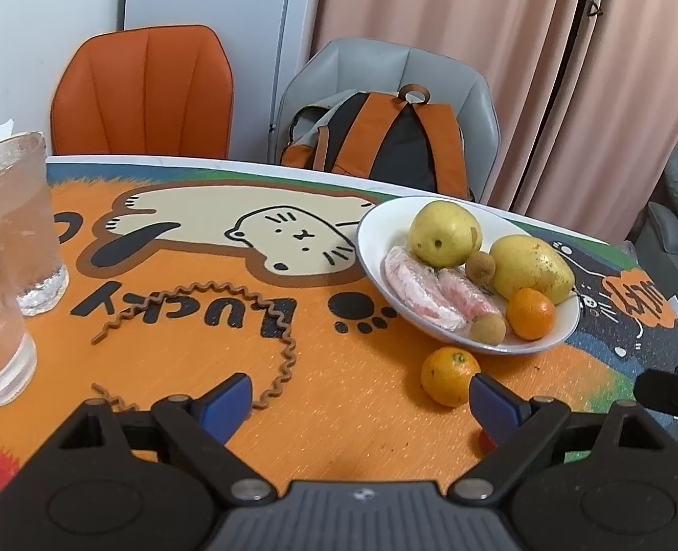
- Please report the distance between the lens and the surface at (x=460, y=306).
- 288 mm
- What distance is the surface at (x=461, y=390) from the camera at?
- 223 mm
- Guess how far the surface at (x=390, y=355) is from the lens.
- 270 mm
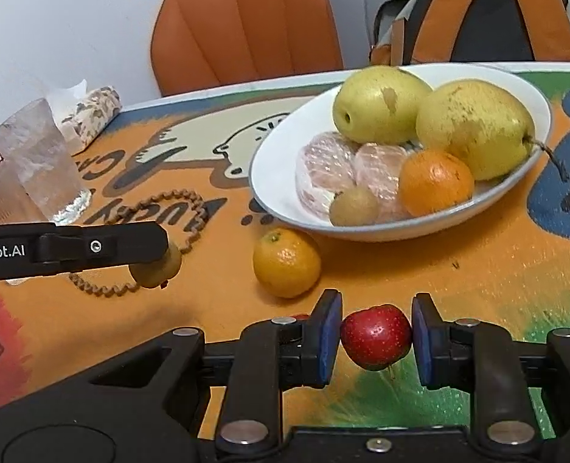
- Please report the distance between the lens and the surface at (x=141, y=79).
- 1078 mm
- What distance is the surface at (x=379, y=379) from the camera at?
- 203 mm
- Guess how far the surface at (x=511, y=217) is from the lens.
- 245 mm
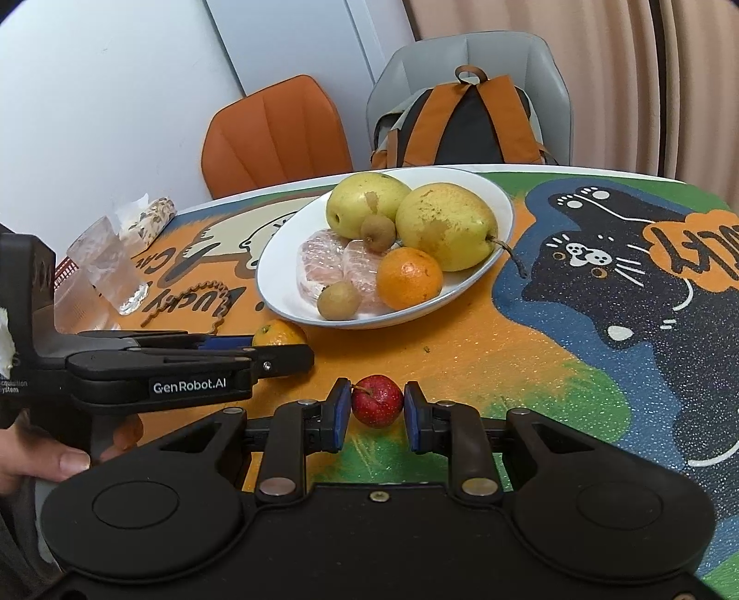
- Please report the distance between the lens and the surface at (x=424, y=378).
- 202 mm
- What distance is the surface at (x=497, y=427) from the camera at?
- 93 mm
- Guess how far the surface at (x=362, y=232) is from the lens.
- 260 mm
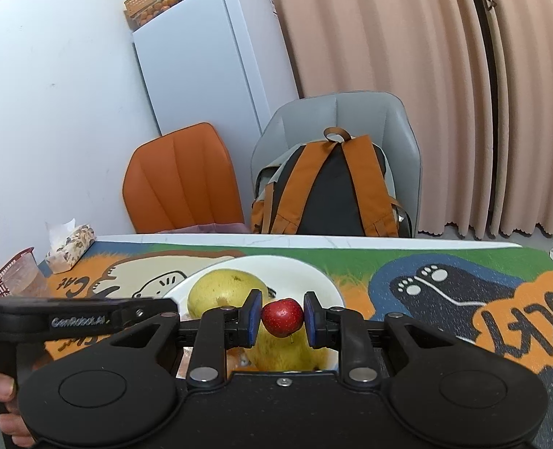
- Please report the distance between the lens and the surface at (x=314, y=233).
- 571 mm
- What distance is the surface at (x=366, y=36) from the camera at?
- 1007 mm
- Guess how far the surface at (x=252, y=391) is from the lens.
- 52 mm
